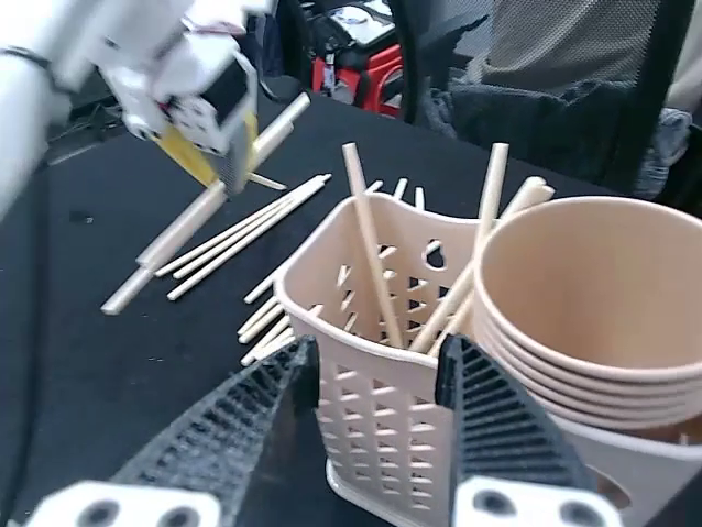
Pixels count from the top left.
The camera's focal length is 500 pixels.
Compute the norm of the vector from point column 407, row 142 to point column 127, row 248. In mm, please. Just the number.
310

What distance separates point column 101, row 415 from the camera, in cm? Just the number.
34.2

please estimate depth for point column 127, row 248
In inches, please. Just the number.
18.2

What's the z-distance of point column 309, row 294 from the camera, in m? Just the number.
0.218

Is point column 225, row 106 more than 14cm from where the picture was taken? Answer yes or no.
yes

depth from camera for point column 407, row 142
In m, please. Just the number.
0.555

